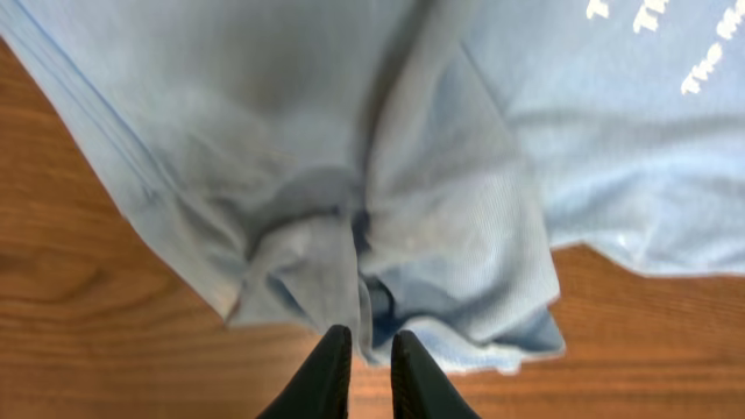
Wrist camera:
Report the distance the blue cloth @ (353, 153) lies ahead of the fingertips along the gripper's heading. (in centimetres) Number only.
7.3
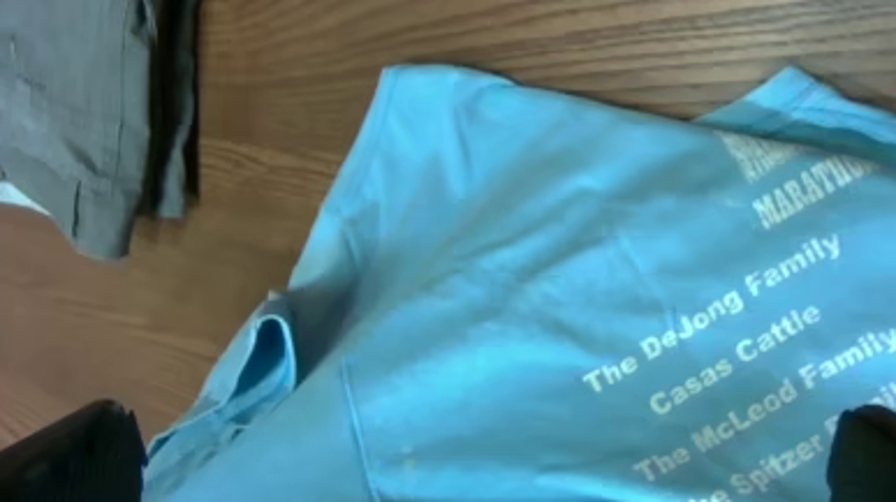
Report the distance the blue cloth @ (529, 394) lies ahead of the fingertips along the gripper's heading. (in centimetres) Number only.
21.0
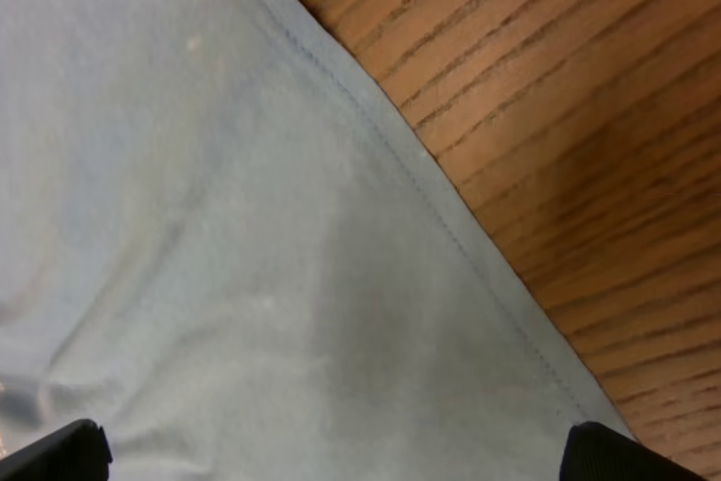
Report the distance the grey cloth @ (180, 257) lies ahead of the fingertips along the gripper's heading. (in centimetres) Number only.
10.9
